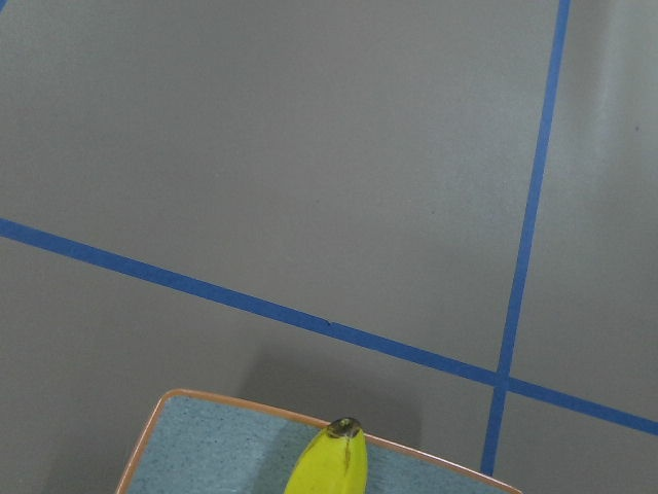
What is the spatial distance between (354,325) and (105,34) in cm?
26.1

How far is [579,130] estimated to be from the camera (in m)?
0.407

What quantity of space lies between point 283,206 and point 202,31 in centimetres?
13.9

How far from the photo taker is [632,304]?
0.386 meters

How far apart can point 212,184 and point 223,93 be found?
68mm

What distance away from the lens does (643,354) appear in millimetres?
380

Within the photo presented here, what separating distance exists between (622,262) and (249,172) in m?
0.310

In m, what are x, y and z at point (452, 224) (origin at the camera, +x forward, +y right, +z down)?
(0.360, 0.094, -0.018)

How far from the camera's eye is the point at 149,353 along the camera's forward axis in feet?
0.961

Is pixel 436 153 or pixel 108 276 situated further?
pixel 436 153

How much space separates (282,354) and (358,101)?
19.4 centimetres

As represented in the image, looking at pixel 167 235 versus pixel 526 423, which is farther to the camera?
pixel 526 423

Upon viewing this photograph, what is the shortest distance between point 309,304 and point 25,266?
17.5cm

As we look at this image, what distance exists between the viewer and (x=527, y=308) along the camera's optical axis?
362 millimetres

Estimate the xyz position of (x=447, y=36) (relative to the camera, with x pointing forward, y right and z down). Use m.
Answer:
(0.392, 0.098, -0.175)

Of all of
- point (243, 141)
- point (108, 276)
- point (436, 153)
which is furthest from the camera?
point (436, 153)

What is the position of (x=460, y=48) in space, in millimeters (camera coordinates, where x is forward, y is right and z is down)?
(393, 108, -165)

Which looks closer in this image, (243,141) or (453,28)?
(243,141)

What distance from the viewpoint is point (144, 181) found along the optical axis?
312 millimetres

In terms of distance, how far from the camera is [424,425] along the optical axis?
32.5cm

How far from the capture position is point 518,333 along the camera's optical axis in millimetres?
356

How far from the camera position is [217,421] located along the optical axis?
0.237m

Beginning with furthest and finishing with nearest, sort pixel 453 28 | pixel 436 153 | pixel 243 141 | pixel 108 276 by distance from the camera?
pixel 453 28
pixel 436 153
pixel 243 141
pixel 108 276
